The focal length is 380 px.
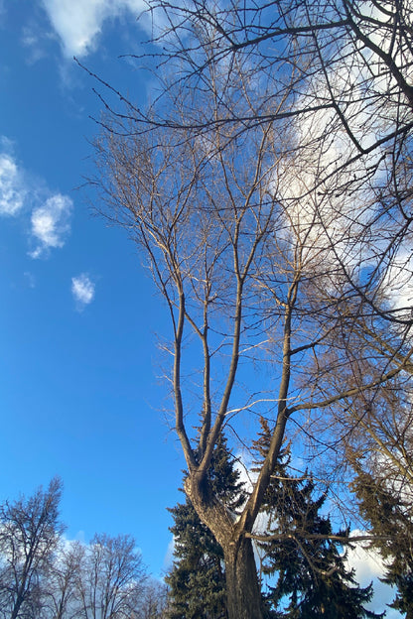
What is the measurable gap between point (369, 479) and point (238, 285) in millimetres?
3386

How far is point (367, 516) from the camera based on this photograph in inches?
248

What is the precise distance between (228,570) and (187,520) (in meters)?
10.4

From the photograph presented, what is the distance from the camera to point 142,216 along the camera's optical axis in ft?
20.8

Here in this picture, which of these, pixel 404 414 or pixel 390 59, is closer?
pixel 390 59

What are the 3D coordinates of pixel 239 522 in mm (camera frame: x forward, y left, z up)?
(4621, -404, -2584)

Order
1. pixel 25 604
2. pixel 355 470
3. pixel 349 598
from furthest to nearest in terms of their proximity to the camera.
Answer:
1. pixel 25 604
2. pixel 349 598
3. pixel 355 470

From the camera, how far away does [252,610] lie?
4.02 meters

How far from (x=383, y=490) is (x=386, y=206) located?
5471 millimetres

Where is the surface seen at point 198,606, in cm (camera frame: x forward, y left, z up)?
(1194, 26, -932)

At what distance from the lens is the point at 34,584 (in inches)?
747

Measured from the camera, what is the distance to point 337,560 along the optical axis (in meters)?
4.74

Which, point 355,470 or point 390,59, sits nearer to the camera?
point 390,59

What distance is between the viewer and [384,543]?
4.92m

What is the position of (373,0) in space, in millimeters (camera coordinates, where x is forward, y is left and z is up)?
(2174, -955, 1765)

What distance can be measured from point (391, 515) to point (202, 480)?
2.92m

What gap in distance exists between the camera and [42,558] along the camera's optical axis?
19.3 m

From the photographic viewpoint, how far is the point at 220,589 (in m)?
11.8

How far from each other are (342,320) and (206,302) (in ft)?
12.5

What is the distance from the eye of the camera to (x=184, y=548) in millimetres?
13266

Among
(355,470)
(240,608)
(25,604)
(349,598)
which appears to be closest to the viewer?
(240,608)

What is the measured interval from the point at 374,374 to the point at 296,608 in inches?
434

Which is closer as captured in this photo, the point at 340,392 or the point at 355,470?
the point at 340,392
